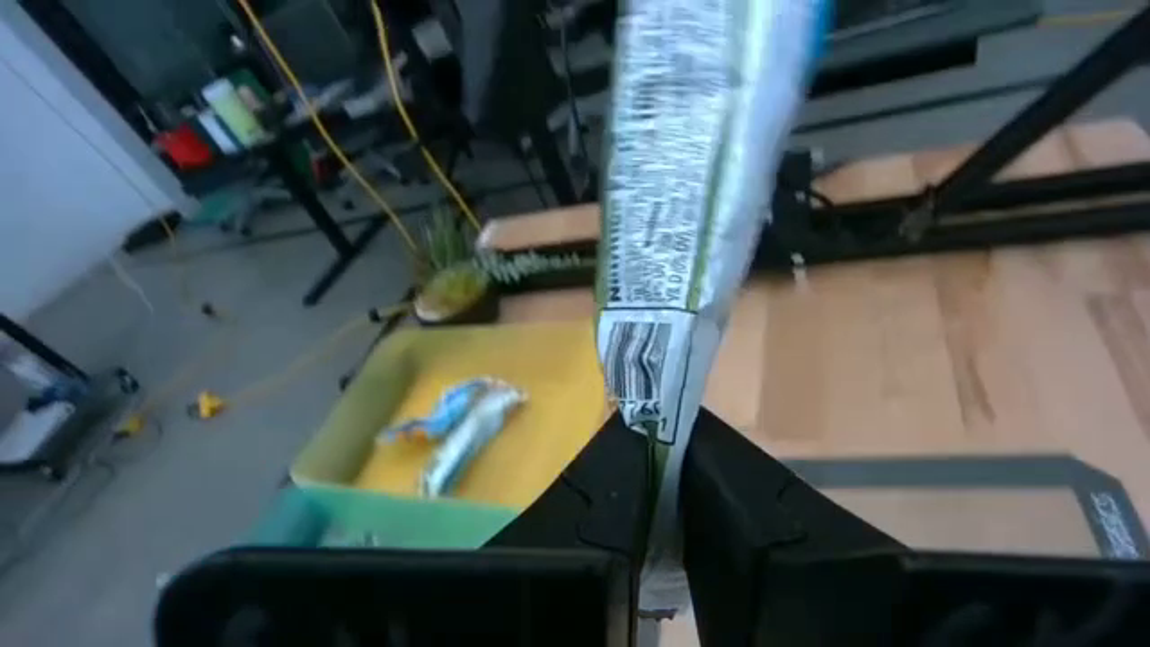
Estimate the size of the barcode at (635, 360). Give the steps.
Actual size ≈ 1.2 cm
Endpoints: (630, 399), (641, 322)
Size in the image = sqrt((641 - 630)^2 + (399 - 322)^2) = 78 px
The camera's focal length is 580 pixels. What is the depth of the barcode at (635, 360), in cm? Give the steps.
Depth = focal length * actual size / size in the image = 580 * 1.2 / 78 = 8.9 cm
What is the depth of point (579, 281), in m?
0.678
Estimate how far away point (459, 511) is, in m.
0.427
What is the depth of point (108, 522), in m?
2.169
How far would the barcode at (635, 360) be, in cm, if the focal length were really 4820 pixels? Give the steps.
Depth = focal length * actual size / size in the image = 4820 * 1.2 / 78 = 74.2 cm
